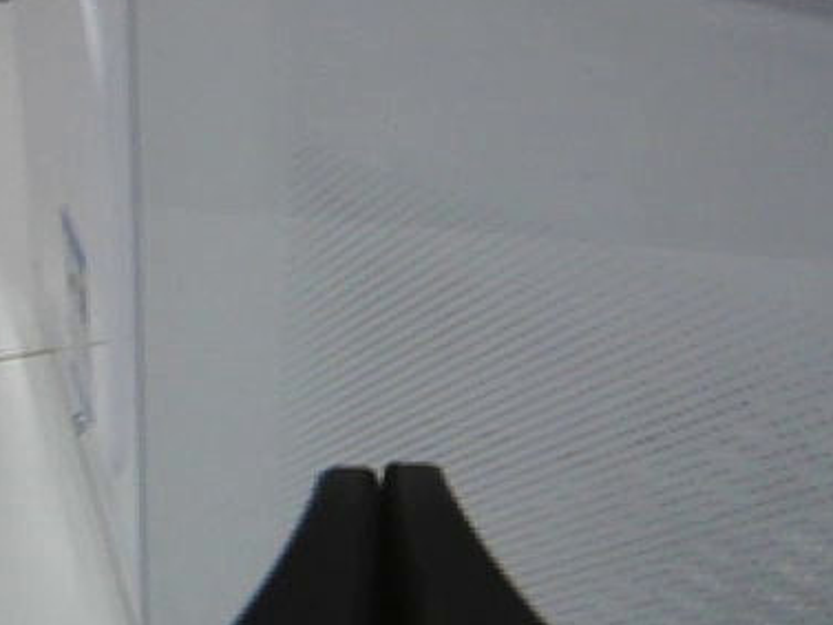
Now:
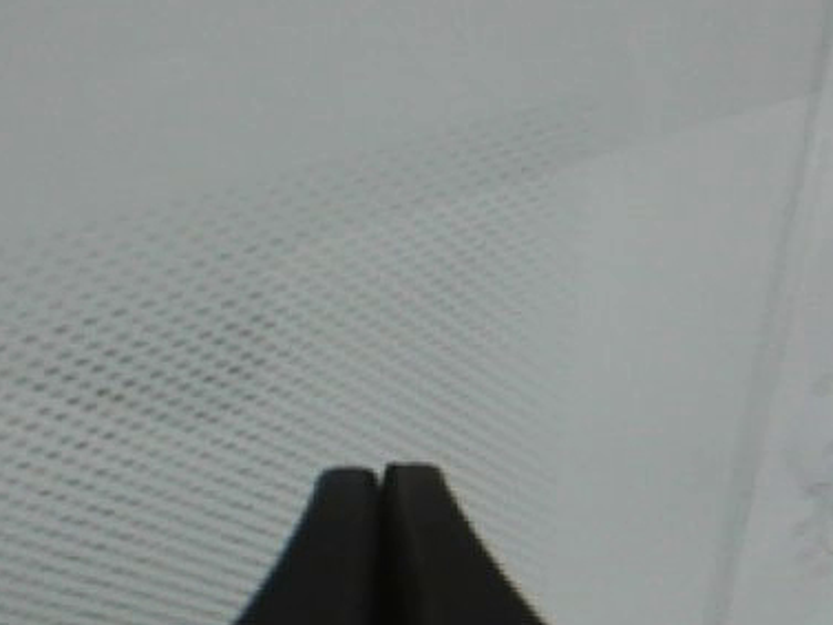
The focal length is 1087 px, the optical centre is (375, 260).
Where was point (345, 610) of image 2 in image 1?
on the gripper
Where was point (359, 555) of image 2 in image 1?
on the gripper
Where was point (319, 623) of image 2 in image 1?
on the gripper
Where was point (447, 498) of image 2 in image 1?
on the gripper
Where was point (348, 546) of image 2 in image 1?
on the gripper
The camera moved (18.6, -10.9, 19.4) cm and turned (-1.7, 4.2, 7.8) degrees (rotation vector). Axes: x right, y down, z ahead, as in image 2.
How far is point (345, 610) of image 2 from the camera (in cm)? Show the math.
Same point in image 1: it moves with the camera, so can't triangulate
Depth: about 8.7 cm
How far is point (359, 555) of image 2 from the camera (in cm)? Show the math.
Same point in image 1: it moves with the camera, so can't triangulate
Depth: about 9.6 cm
